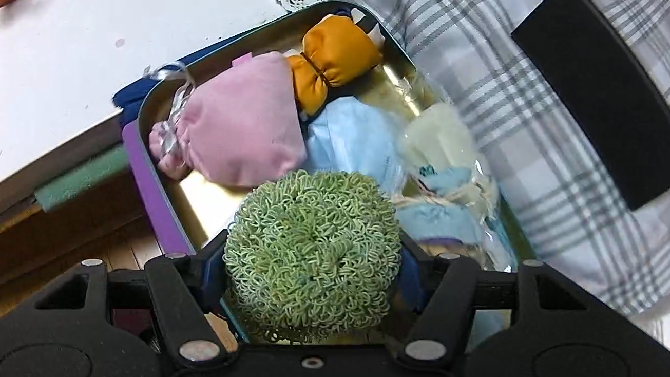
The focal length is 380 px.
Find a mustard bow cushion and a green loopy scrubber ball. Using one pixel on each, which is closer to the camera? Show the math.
Mustard bow cushion: at (337, 58), depth ≈ 25.5 cm
Green loopy scrubber ball: at (311, 256), depth ≈ 11.5 cm
Comparison: 11.5 < 25.5
Answer: green loopy scrubber ball
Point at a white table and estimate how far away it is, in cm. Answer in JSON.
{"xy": [54, 45], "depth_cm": 32.2}
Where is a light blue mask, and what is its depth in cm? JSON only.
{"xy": [352, 137], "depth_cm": 24.3}
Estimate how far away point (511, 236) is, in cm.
24.9
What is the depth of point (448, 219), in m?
0.196
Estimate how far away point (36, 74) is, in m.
0.311
